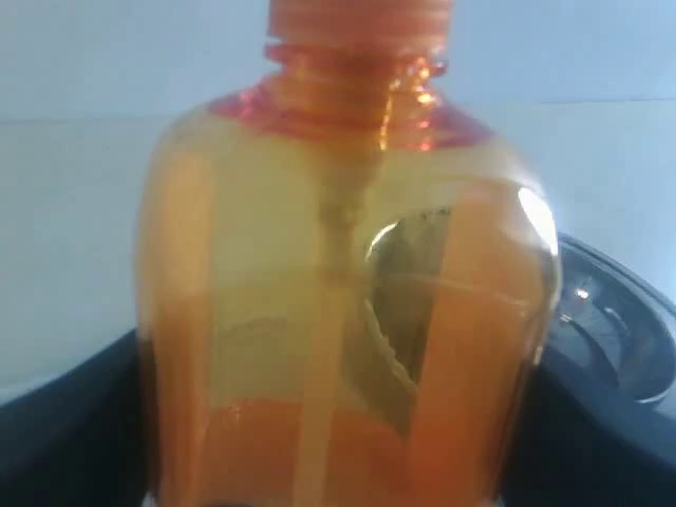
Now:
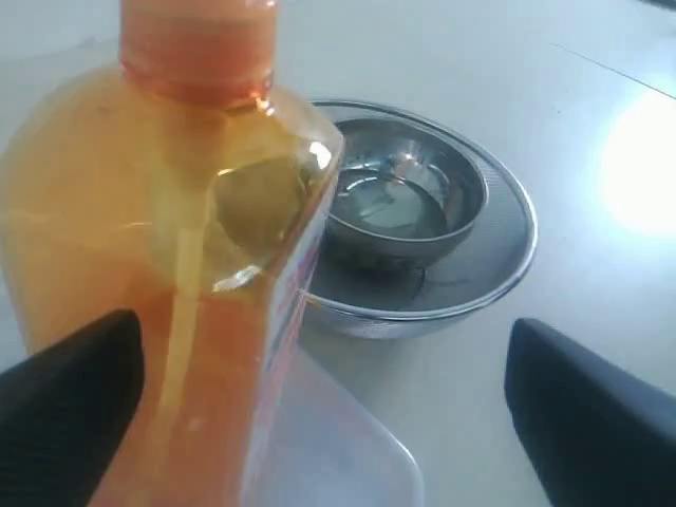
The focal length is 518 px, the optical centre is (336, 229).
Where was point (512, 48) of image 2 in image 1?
[661, 190]
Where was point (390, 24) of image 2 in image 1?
[529, 144]
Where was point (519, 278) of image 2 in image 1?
out of view
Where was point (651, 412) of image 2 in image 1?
on the gripper
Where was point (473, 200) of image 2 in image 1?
[664, 362]
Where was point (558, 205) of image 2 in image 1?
out of view
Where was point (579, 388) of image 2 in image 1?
on the gripper
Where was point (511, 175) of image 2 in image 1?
out of view
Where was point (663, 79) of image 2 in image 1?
out of view
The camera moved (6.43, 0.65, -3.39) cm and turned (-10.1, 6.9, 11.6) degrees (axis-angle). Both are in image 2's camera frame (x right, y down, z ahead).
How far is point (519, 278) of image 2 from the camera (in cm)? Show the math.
In image 1: out of view, so can't triangulate
Depth ≈ 30.6 cm
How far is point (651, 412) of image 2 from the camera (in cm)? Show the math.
In image 1: it moves with the camera, so can't triangulate
Depth ≈ 7.9 cm
